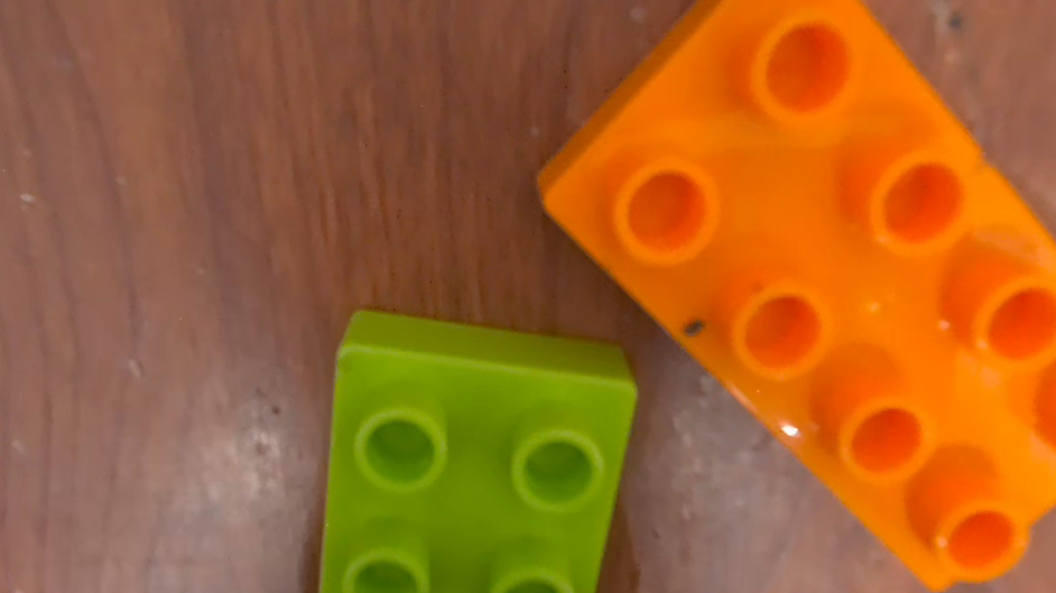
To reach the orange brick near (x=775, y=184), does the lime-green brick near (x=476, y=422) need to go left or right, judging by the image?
Right.

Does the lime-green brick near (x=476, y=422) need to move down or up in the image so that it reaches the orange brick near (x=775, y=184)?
Up.

